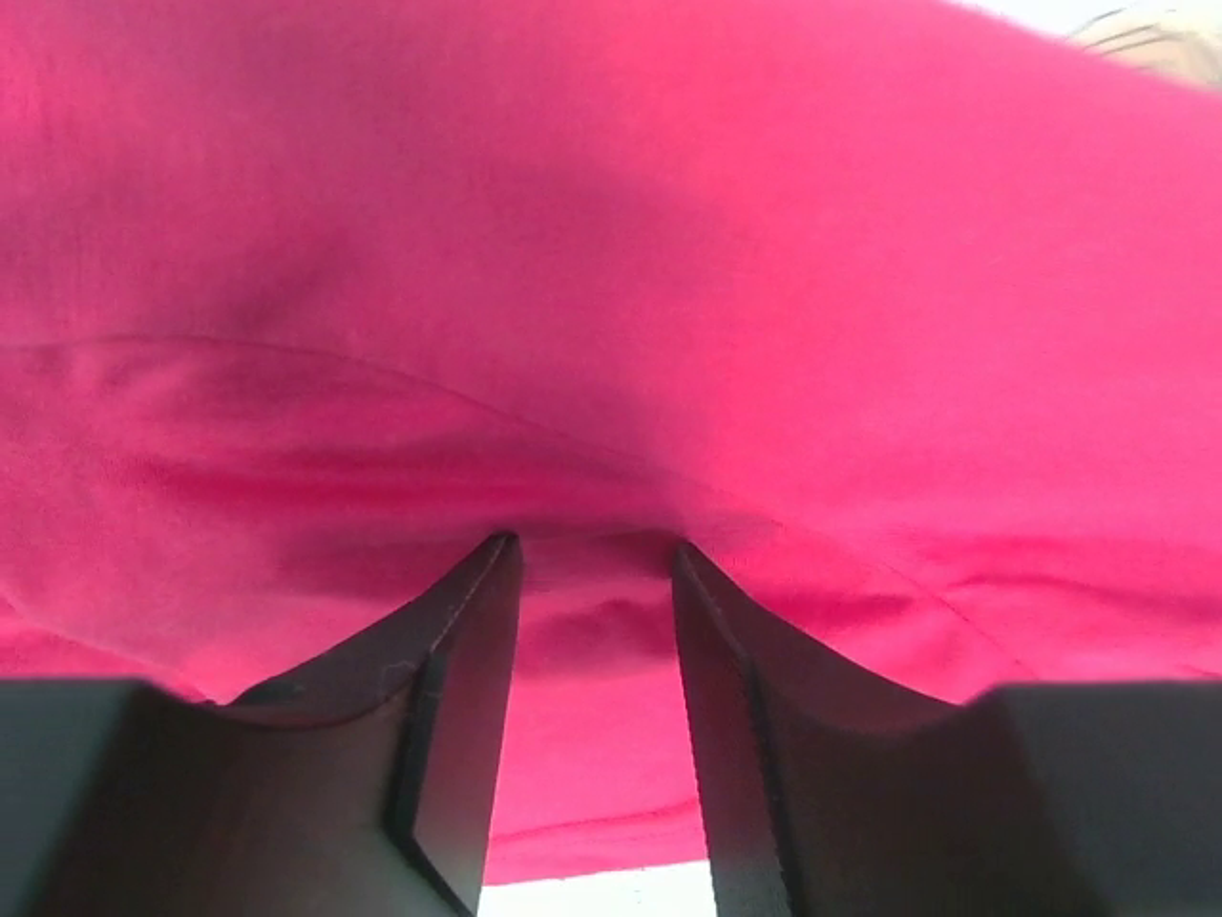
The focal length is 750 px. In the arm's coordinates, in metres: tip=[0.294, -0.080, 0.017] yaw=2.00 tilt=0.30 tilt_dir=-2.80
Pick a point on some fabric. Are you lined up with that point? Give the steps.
Fabric: at (829, 291)
Spot straight below the gripper: (589, 556)
Gap right in the image ≈ 0.038 m
Gap up in the image ≈ 0.055 m
Image right, in the arm's axes = (cos(yaw), sin(yaw)) = (cos(2.00), sin(2.00)) = (-0.416, 0.909)
Image up, in the arm's axes = (-sin(yaw), cos(yaw)) = (-0.909, -0.416)
Move = gap right × image right + gap up × image up = 0.038 × (-0.416, 0.909) + 0.055 × (-0.909, -0.416) = (-0.066, 0.012) m
Goal = tip + move = (0.294, -0.080) + (-0.066, 0.012) = (0.228, -0.068) m
Distance to move = √((-0.066)² + 0.012²) = 0.067 m
Lined up (within 0.02 m)? 0.067 ≥ 0.02, so no
